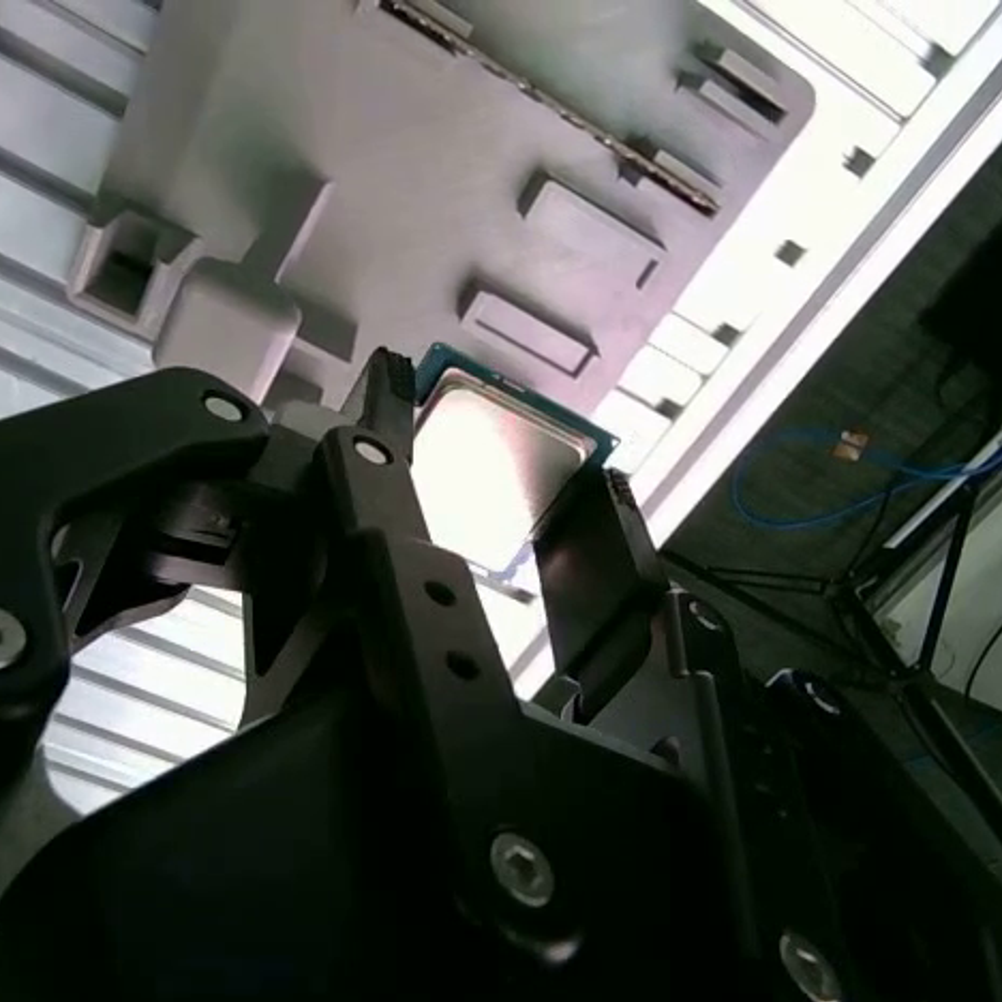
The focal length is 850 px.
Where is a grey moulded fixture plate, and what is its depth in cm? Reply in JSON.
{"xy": [384, 165], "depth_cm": 31.5}
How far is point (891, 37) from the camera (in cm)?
29.9
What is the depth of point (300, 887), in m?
0.063
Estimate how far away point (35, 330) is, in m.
0.356
